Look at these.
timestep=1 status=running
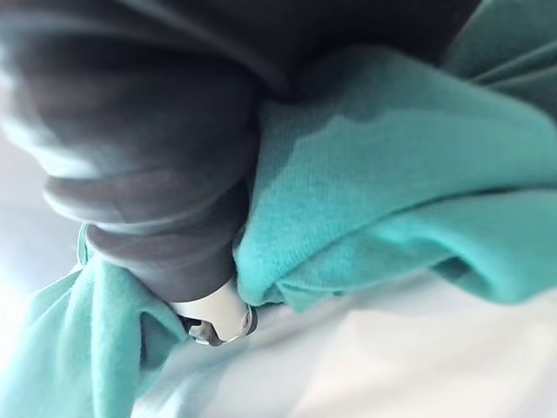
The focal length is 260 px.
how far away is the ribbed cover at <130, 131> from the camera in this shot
1.5 inches

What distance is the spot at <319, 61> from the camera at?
1.8 inches

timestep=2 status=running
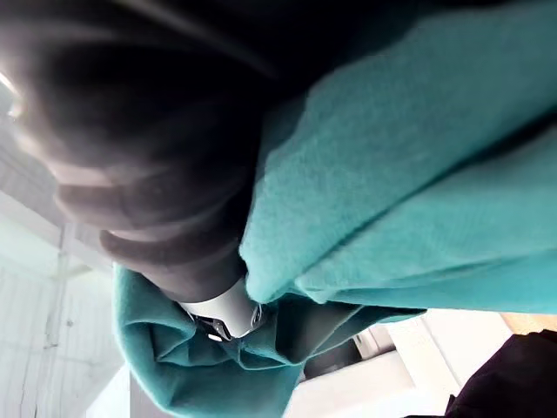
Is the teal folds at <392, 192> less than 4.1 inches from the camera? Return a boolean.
true

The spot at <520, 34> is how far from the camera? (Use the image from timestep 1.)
2.5 inches

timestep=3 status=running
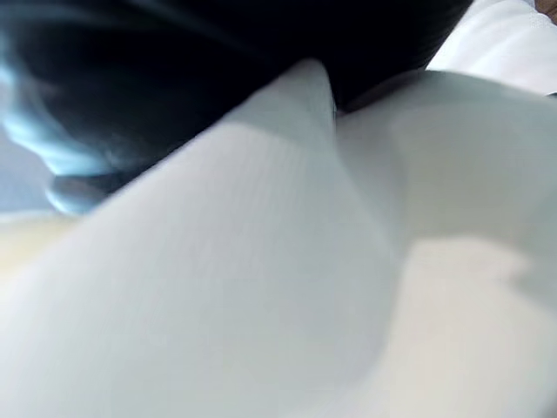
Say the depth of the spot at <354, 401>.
1.6 inches

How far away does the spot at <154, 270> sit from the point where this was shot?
1.6 inches

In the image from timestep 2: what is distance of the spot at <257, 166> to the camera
2.5 inches

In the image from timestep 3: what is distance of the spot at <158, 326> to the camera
1.5 inches

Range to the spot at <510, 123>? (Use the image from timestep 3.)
2.5 inches

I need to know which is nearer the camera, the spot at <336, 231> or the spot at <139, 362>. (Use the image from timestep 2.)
the spot at <336, 231>

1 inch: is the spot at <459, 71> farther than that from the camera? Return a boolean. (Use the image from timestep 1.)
true

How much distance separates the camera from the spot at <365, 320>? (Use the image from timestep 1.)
3.6 inches

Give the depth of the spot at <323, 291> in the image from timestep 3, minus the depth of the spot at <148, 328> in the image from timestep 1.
-1.2 inches

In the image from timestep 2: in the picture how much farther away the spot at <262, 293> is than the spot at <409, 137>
1.0 inches

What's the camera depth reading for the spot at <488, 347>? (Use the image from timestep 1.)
2.9 inches

